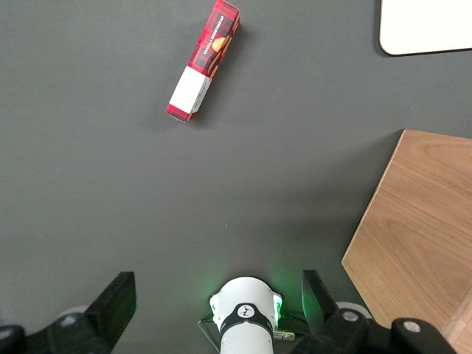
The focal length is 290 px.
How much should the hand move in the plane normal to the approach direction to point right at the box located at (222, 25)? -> Left by 1.2 cm and up by 25.6 cm.
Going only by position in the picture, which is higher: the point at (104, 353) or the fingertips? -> The fingertips.
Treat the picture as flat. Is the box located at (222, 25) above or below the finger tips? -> Above.
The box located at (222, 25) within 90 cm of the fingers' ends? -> Yes.
